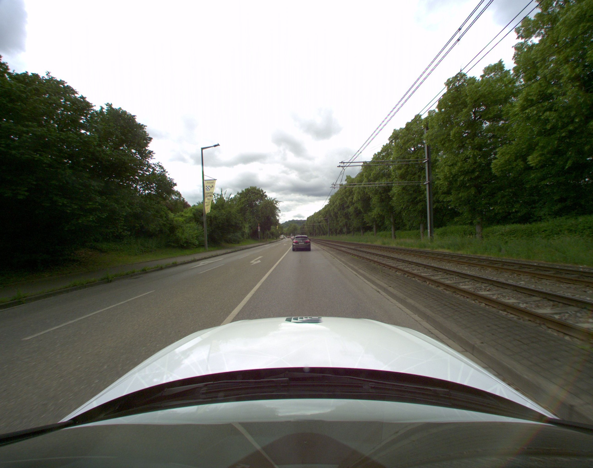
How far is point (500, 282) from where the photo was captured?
6011mm

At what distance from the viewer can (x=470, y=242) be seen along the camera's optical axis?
1513cm

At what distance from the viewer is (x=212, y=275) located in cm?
887

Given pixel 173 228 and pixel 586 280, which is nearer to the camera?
pixel 586 280

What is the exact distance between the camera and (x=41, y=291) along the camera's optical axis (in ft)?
22.1

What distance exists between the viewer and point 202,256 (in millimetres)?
18705

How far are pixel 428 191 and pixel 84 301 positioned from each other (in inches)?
919

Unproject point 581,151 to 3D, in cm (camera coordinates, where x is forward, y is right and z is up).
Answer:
(988, 1250, 356)

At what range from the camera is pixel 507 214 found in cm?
1631

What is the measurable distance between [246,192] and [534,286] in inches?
2320

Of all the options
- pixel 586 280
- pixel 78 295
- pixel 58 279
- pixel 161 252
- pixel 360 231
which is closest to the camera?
pixel 586 280

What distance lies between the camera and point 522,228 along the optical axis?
1355 centimetres

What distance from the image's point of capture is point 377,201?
3319 centimetres

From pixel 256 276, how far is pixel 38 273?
9.07 m

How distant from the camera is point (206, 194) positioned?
23503 millimetres

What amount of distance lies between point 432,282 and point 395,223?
2791 centimetres

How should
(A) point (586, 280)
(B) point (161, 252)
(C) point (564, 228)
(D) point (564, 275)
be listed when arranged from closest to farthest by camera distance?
(A) point (586, 280)
(D) point (564, 275)
(C) point (564, 228)
(B) point (161, 252)

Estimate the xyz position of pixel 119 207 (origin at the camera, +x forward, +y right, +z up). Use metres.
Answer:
(9.80, -8.00, 1.09)

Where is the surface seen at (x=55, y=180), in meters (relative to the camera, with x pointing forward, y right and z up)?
(8.08, -8.94, 1.86)

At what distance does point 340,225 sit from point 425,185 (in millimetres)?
47394

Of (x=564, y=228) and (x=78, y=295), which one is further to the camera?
(x=564, y=228)

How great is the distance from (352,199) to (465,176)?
30744 mm
